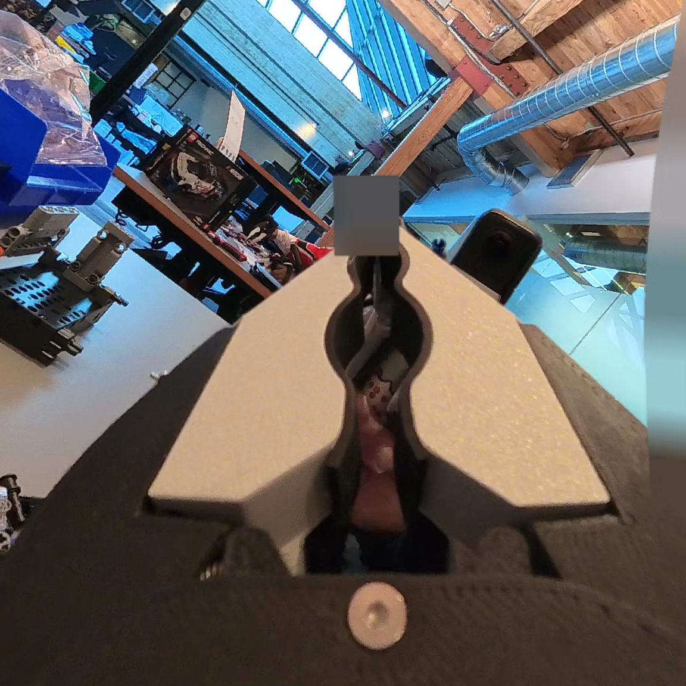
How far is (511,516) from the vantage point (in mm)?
64

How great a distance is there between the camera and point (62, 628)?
5.9cm

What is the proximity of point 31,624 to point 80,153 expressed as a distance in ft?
1.940

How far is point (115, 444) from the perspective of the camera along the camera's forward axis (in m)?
0.077

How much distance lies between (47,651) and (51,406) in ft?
0.910

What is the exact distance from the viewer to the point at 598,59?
2393 millimetres

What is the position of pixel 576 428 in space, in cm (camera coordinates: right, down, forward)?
(3.6, 1.2, 7.3)

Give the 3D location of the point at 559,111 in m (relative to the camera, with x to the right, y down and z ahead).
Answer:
(1.430, -1.527, 2.844)

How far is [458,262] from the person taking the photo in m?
0.308

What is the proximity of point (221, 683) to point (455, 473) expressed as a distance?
0.036 metres

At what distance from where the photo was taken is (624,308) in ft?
8.604

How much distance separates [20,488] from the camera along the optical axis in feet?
0.761

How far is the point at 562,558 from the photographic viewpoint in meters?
0.060

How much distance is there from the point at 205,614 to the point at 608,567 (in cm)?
4.6

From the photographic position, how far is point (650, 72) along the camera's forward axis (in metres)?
2.069

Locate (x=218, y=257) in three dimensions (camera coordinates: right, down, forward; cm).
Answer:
(-40.9, -30.8, 164.7)
